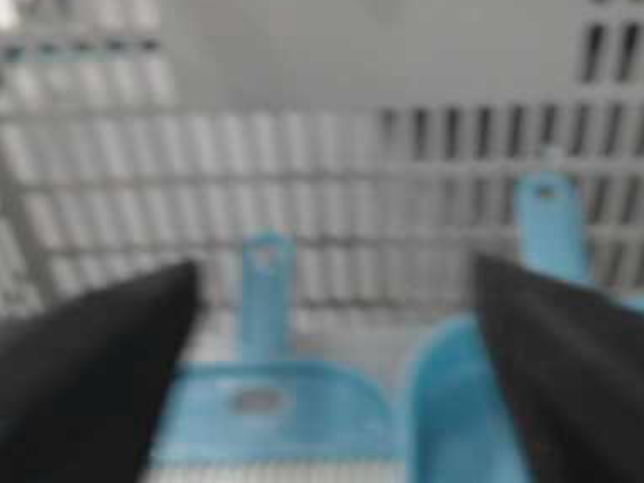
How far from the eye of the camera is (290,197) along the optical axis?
0.571 m

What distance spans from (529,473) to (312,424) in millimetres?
341

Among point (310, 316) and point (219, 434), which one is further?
point (310, 316)

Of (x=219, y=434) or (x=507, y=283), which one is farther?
(x=219, y=434)

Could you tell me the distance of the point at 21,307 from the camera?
1.963 ft

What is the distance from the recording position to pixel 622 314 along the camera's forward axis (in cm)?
11.9

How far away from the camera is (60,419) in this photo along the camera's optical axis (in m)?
0.097

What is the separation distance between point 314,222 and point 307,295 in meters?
0.048

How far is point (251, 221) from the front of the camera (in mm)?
587

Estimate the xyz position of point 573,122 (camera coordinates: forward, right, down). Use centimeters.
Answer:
(54.1, 12.3, -5.8)

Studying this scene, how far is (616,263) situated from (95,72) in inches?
11.44

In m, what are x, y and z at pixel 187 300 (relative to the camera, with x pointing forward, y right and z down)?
(0.145, -0.018, 0.008)

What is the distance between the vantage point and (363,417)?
464 millimetres

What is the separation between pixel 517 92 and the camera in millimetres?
530

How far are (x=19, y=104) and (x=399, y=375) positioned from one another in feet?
0.763

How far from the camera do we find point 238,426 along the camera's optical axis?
1.532 feet

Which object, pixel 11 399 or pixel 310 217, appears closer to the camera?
pixel 11 399

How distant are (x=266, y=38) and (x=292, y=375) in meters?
0.159

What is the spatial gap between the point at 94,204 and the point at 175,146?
0.059 metres

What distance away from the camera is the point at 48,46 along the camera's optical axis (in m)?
0.531

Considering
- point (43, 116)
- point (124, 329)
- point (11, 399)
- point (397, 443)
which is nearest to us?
point (11, 399)

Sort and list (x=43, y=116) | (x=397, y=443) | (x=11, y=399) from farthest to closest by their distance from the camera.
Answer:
1. (x=43, y=116)
2. (x=397, y=443)
3. (x=11, y=399)

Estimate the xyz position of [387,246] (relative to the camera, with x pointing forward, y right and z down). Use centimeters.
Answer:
(58.2, 3.4, 0.3)
